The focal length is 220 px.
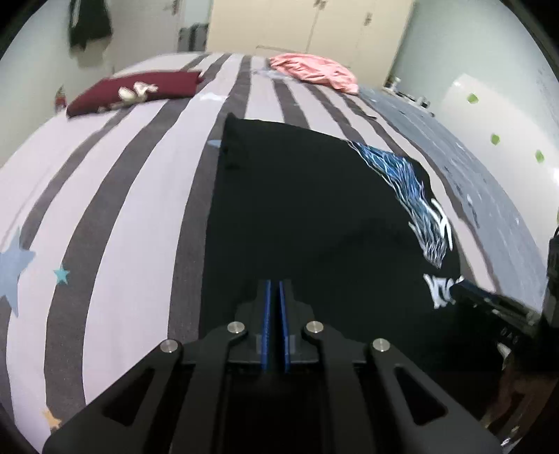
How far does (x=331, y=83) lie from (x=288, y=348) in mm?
756

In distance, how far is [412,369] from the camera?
0.149ft

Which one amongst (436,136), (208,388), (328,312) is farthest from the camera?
(436,136)

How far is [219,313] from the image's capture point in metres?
0.110

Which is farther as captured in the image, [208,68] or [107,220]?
[208,68]

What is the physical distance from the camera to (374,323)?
0.113 m

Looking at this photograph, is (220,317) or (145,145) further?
(145,145)

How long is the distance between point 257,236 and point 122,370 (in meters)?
0.125

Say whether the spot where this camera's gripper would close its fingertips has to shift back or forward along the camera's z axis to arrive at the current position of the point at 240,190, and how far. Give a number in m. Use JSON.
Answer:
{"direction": "forward", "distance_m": 0.025}

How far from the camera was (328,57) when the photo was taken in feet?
4.299

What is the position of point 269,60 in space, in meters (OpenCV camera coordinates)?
(-0.021, -0.788, 0.782)

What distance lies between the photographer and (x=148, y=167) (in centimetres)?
18.7

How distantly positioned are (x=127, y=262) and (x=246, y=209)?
0.310ft

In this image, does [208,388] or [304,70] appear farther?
[304,70]

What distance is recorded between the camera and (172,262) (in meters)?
0.133

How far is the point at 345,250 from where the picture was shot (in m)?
0.140

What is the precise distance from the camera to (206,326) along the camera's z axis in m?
0.109

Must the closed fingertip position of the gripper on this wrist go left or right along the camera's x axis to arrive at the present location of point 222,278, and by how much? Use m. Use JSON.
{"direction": "left", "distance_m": 0.030}

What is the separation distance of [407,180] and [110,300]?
1.015 ft

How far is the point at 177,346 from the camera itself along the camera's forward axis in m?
0.060

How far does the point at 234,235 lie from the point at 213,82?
1.510 feet

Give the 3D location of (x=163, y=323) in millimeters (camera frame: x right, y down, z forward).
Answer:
(-66, 57, 107)

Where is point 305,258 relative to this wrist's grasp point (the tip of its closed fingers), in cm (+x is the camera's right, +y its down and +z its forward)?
(2.0, -1.6, 0.2)

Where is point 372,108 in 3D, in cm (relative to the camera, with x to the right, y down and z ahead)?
(31.8, -38.3, 55.9)

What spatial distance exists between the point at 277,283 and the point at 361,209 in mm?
90

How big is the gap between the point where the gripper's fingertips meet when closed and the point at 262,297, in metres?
0.037

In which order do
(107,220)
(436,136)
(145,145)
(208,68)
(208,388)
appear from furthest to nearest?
(436,136) > (208,68) > (145,145) > (107,220) > (208,388)
